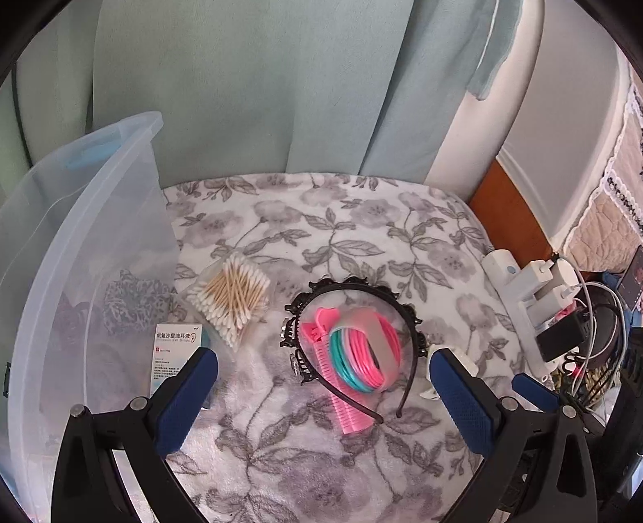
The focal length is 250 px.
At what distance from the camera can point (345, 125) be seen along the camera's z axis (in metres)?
0.288

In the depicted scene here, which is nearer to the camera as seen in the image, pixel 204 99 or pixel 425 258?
pixel 204 99

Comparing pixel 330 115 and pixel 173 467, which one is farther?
pixel 330 115

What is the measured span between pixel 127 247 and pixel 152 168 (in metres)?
0.072

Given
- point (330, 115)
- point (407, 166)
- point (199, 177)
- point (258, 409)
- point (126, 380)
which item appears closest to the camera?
point (126, 380)

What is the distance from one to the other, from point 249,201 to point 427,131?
0.279 m

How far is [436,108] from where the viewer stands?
28.0cm

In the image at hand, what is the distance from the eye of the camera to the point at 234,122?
27.1 cm

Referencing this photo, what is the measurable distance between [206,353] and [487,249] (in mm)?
393

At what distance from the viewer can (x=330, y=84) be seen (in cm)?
23.4

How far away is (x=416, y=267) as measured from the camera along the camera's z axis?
0.289 meters

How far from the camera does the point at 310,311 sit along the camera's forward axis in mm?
239

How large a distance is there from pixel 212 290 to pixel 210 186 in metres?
0.193

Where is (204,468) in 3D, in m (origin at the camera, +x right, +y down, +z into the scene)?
(-0.096, 0.165, 0.135)

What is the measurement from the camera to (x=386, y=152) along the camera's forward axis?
0.341 metres

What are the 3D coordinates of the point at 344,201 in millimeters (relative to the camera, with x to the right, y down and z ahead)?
(33, -86, 350)

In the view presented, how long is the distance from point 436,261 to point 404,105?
0.208m

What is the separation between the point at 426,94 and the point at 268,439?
16.18 inches

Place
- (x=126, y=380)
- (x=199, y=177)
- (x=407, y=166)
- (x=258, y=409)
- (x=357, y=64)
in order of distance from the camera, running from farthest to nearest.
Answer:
(x=407, y=166), (x=199, y=177), (x=357, y=64), (x=258, y=409), (x=126, y=380)

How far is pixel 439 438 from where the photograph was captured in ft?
0.550

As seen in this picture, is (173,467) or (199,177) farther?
(199,177)

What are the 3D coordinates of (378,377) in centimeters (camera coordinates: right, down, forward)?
(4.1, 8.3, 16.6)

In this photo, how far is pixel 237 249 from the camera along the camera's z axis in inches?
10.80
